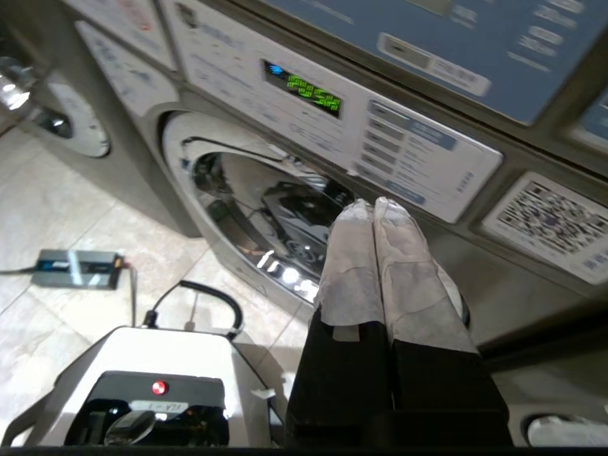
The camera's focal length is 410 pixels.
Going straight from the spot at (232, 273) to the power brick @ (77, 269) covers 0.4 m.
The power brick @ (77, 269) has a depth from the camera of 1.2 m.
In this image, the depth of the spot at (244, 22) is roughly 0.3 m.
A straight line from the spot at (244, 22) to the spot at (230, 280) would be 1.0 m long.
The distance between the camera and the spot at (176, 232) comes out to 1.3 m.
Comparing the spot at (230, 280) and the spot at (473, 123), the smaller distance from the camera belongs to the spot at (473, 123).
